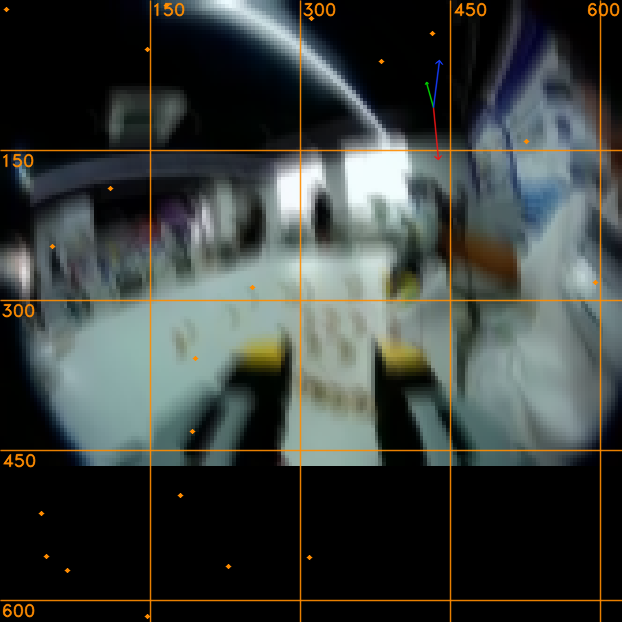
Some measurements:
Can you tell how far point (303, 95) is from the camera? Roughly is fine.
About 8 feet.
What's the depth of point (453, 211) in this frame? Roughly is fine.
About 10 feet.
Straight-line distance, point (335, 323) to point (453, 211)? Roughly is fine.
About 12 feet.
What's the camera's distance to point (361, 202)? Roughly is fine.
About 16 feet.
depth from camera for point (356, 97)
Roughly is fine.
About 7 feet.
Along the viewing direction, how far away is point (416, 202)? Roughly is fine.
About 14 feet.
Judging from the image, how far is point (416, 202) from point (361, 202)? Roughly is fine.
About 4 feet.
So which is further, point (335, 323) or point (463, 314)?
Point (463, 314).
